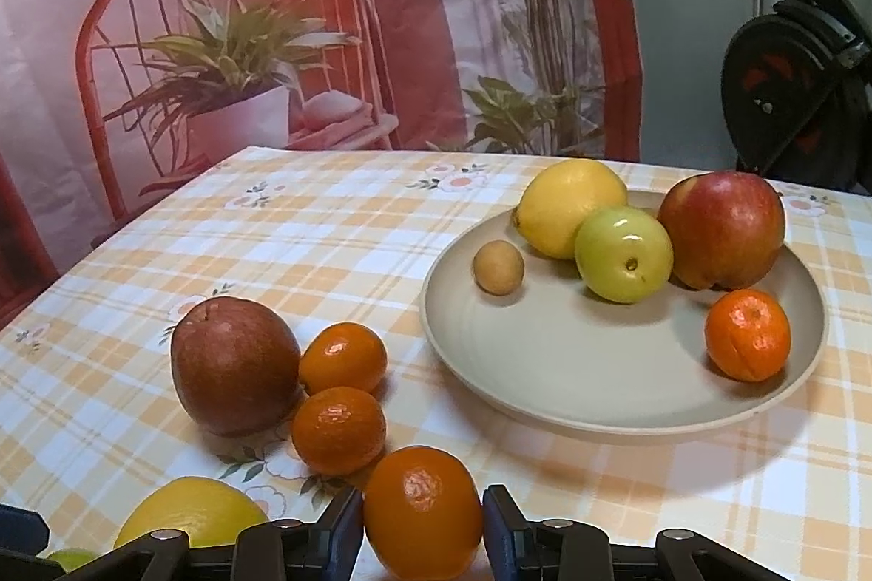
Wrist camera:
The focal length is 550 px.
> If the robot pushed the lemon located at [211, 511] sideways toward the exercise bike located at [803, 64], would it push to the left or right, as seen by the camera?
Right.
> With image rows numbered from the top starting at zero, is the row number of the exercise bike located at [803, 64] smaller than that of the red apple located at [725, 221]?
Yes.
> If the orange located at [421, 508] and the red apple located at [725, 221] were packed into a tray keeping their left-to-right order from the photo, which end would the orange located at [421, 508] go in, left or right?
Left.
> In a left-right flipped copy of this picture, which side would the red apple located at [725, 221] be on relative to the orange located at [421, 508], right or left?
Left.
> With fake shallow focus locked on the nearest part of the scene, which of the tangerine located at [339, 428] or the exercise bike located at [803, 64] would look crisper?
The tangerine.
